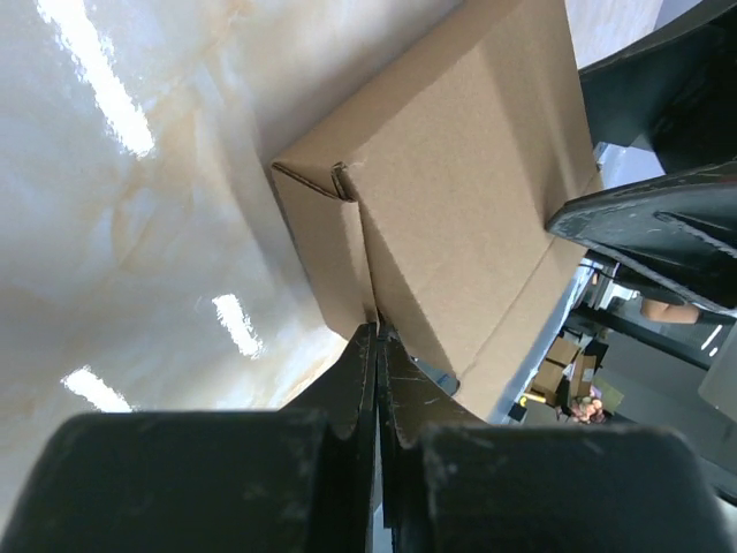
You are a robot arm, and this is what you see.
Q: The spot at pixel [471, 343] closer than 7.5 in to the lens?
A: yes
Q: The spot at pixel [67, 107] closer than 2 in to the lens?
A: no
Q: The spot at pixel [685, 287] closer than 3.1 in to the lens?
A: no
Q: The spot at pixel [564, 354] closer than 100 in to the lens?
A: no
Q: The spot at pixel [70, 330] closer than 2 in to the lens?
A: no
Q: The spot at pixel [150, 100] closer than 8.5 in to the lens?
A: yes
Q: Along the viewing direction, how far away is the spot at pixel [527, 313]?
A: 6.8 in
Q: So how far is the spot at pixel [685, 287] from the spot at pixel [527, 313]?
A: 2.5 in
